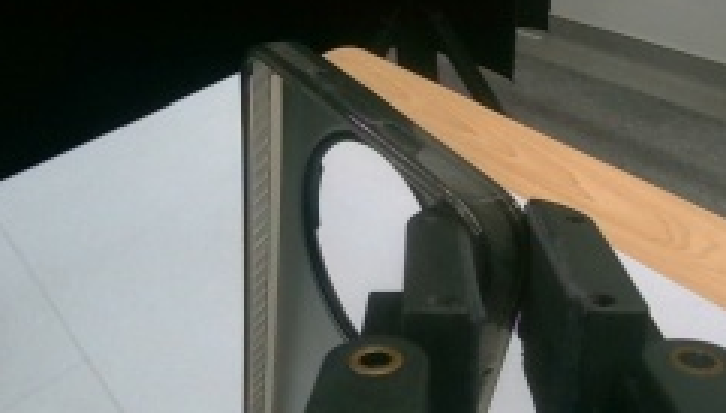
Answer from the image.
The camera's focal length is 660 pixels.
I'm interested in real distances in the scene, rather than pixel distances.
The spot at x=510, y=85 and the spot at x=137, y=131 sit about 134.1 cm from each other.
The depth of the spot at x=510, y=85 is 179.5 cm.
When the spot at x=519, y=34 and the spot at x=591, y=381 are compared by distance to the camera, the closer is the spot at x=591, y=381.
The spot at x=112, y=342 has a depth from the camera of 43.7 cm.
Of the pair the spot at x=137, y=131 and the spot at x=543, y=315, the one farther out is the spot at x=137, y=131.
